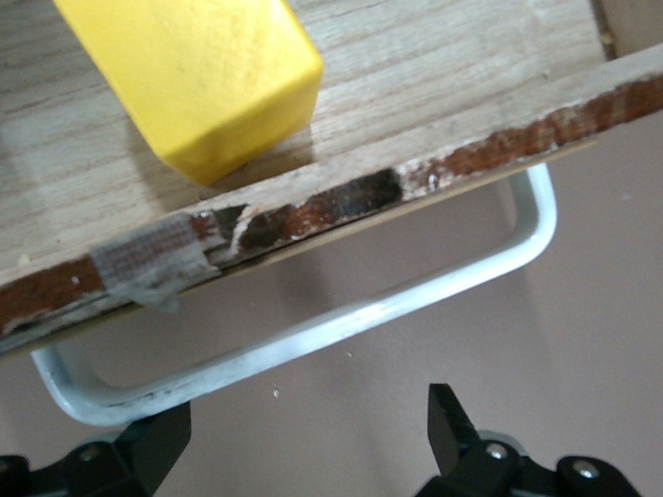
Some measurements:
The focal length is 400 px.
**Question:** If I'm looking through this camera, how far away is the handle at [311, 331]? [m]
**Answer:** Approx. 0.127 m.

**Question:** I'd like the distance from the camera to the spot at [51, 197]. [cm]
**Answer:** Approx. 15.1 cm.

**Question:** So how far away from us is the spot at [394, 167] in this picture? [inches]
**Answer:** Approx. 3.6 in.

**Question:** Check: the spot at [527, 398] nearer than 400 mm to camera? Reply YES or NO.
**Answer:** YES.

